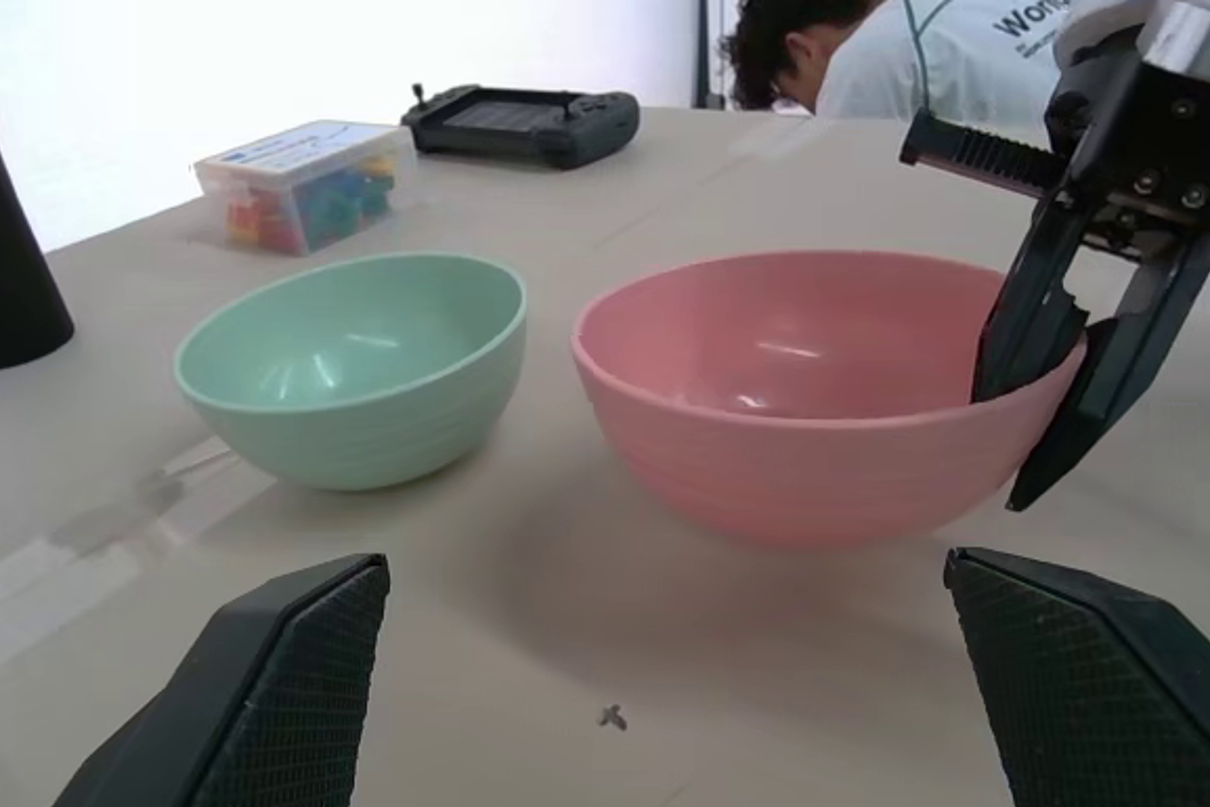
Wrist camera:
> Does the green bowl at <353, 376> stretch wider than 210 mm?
no
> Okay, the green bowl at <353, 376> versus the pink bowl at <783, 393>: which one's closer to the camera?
the pink bowl
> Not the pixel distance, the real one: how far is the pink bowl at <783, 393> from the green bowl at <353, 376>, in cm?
roughly 19.1 cm
